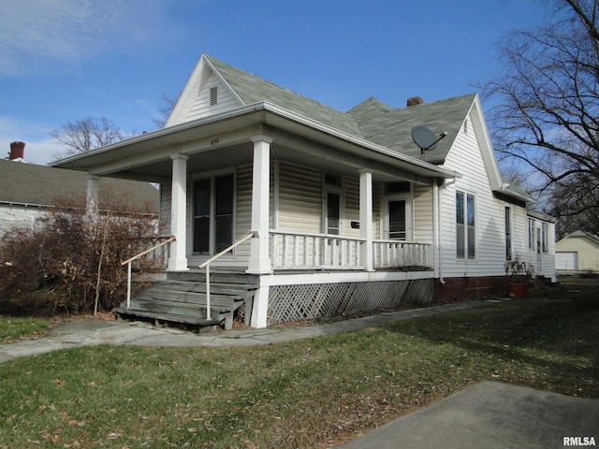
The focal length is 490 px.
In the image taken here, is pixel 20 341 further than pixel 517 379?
Yes

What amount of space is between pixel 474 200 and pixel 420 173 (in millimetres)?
3784

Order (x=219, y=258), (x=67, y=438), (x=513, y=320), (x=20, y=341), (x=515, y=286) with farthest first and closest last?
1. (x=515, y=286)
2. (x=219, y=258)
3. (x=513, y=320)
4. (x=20, y=341)
5. (x=67, y=438)

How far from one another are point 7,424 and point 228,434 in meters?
1.80

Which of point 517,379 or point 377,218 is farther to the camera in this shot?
point 377,218

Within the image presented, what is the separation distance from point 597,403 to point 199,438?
3657mm

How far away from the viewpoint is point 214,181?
13141 millimetres

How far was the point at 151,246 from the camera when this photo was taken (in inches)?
427

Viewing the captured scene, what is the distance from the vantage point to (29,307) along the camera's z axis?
10.3 m

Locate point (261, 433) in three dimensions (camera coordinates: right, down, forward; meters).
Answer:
(-0.30, 1.66, 3.90)

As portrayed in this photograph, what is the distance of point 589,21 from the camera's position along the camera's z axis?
15188mm

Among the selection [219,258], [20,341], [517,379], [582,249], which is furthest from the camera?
[582,249]

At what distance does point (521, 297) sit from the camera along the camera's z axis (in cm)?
1644

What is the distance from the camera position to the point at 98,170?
13.0 m

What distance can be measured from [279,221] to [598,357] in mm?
7179

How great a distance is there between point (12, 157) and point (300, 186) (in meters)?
23.2

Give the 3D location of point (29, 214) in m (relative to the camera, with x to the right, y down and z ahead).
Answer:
(-11.77, -0.43, 21.42)

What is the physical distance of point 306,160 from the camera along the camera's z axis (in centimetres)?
1193

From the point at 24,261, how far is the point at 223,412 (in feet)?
23.5

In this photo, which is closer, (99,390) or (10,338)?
(99,390)

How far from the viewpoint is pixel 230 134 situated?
9570 millimetres

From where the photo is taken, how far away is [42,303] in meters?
9.93

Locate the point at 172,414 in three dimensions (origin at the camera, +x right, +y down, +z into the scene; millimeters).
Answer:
(-1102, 1654, 4270)
